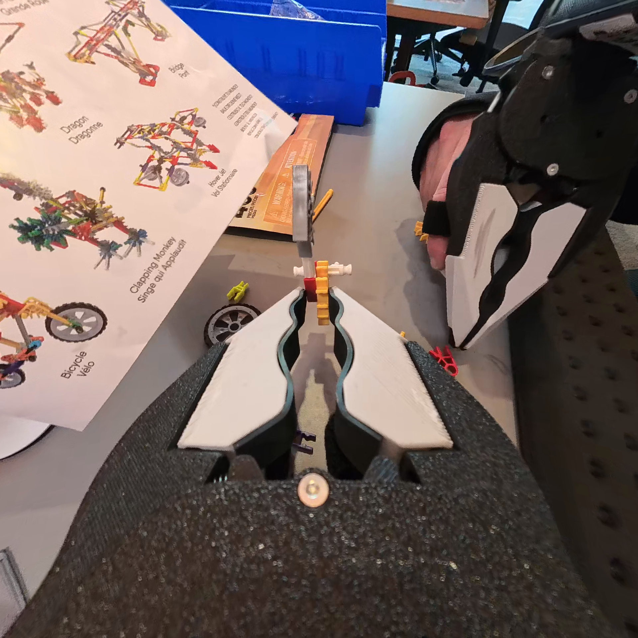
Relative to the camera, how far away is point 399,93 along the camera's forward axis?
457mm

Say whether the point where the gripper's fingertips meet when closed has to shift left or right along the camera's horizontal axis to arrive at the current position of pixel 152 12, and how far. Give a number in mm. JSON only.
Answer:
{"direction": "left", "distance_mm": 78}

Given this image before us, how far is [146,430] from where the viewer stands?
0.217 feet

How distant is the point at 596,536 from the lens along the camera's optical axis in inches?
5.18

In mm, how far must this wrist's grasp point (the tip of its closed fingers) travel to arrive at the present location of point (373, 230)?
154

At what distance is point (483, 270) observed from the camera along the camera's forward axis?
162mm

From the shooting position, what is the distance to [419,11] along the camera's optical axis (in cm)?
106.6

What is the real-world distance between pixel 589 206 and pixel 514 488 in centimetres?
17.7

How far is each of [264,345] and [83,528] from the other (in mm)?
58

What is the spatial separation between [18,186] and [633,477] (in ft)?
0.97

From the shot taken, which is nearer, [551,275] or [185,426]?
[185,426]

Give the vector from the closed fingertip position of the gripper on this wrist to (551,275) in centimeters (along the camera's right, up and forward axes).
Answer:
(14.1, 1.1, 1.1)

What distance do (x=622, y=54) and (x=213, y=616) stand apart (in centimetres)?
24.7

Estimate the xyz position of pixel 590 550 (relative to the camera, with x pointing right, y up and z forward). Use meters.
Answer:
(0.131, -0.111, 0.129)

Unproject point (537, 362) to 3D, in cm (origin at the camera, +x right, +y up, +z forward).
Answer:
(15.0, -3.0, 18.4)

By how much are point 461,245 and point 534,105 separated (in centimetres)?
7.1

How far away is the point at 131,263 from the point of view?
0.09m

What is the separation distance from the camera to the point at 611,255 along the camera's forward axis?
0.24 meters

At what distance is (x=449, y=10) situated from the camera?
1.07 m

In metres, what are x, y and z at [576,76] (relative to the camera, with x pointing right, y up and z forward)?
(0.125, 0.118, 0.130)

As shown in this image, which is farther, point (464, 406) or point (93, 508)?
point (464, 406)

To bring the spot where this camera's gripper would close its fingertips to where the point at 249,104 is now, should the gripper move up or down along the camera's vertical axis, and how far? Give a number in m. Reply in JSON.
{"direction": "up", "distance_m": 0.099}

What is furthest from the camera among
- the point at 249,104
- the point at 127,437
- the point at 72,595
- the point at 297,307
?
the point at 249,104

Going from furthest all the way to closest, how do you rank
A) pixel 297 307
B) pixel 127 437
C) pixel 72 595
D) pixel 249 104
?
pixel 249 104 → pixel 297 307 → pixel 127 437 → pixel 72 595

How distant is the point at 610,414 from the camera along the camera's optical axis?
0.16 meters

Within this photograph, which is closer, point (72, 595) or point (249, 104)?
point (72, 595)

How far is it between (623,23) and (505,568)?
7.35 inches
